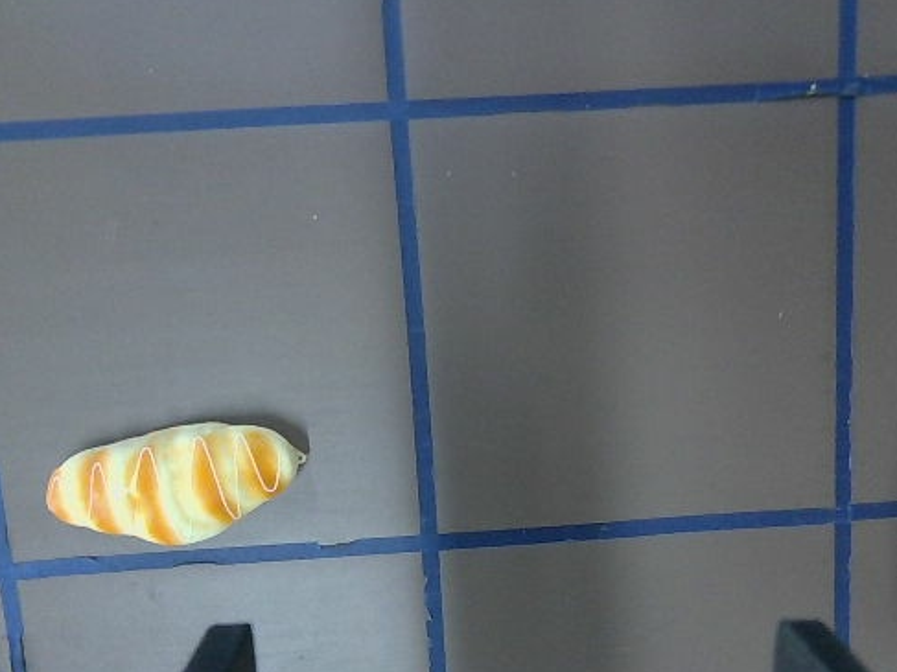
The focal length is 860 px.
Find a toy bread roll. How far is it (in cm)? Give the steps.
Location: (174, 485)
Opposite edges: (55, 516), (302, 454)
Span in the image = √((302 − 55)² + (516 − 454)²) = 255 px
True span ≈ 13.5 cm
Distance from the camera = focal length × true span ÷ span in the image = 860 × 13.5 ÷ 255 = 45.5 cm
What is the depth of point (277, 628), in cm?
49.7
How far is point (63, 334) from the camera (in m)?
0.466
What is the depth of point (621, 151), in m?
0.462
